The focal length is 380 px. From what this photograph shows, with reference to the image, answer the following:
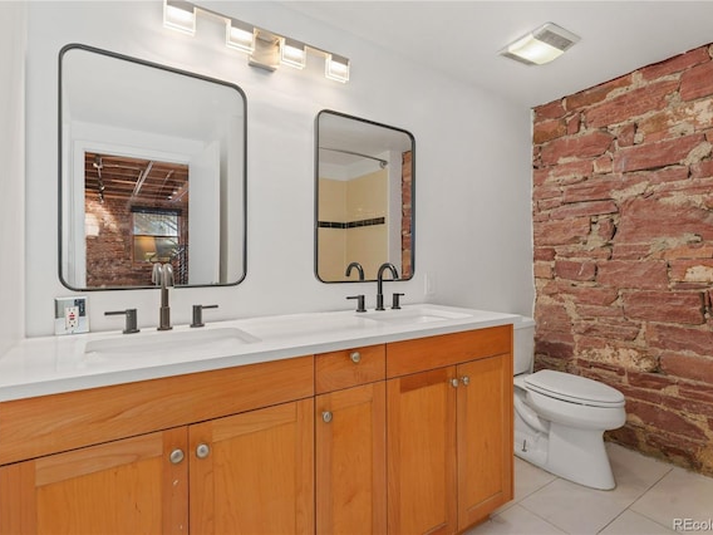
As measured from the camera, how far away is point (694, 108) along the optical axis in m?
2.11

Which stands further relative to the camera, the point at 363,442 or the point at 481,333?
the point at 481,333

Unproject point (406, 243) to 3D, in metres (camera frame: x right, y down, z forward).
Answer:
(0.28, -0.14, 2.17)

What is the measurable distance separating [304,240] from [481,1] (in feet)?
4.37

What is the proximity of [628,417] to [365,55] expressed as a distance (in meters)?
2.61

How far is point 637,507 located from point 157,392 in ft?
7.13

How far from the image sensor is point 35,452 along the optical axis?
805 mm

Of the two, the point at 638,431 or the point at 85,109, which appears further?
the point at 638,431

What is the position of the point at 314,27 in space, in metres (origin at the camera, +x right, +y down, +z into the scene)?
(-0.20, -1.15, 1.83)

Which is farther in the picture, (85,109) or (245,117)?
(245,117)

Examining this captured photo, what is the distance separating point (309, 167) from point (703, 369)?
2.34 metres

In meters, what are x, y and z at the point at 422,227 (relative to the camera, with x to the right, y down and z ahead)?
(0.38, -0.23, 2.23)

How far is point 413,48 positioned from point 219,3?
1018mm

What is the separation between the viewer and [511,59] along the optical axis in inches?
86.0

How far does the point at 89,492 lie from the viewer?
34.0 inches

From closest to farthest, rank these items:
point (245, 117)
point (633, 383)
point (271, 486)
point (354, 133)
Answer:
point (271, 486) → point (245, 117) → point (354, 133) → point (633, 383)

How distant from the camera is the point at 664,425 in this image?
222 centimetres

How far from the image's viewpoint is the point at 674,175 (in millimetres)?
2169

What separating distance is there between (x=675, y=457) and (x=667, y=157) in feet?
5.56

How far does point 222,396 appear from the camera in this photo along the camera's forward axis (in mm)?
1018

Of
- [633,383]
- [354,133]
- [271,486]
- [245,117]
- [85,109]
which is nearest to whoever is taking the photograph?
[271,486]

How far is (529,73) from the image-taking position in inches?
92.7

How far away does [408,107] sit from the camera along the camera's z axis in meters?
2.18
